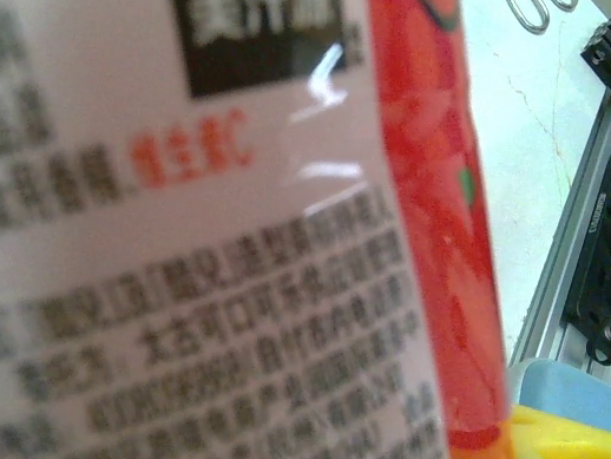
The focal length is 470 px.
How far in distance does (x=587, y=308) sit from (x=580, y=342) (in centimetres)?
2.4

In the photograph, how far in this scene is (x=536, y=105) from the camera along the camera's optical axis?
0.374 m

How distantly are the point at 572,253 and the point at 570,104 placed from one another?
14.1 cm

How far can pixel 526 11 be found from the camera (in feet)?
1.341

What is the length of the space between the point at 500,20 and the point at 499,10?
12 mm

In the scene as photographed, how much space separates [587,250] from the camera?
338mm

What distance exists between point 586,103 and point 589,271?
17.0cm

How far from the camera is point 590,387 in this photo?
25.1cm

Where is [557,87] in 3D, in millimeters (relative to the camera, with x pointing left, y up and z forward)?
(-214, 120, 396)

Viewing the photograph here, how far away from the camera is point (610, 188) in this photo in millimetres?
374

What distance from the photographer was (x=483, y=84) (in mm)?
352

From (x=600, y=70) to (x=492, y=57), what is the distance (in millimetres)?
138

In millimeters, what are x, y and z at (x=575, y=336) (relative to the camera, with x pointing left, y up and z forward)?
(-185, -74, 314)

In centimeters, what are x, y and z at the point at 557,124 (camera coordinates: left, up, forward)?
(-20.6, 8.6, 38.0)

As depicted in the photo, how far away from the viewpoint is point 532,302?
0.306 metres

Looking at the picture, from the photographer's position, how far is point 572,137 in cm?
38.5

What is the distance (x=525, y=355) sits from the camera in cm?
28.6
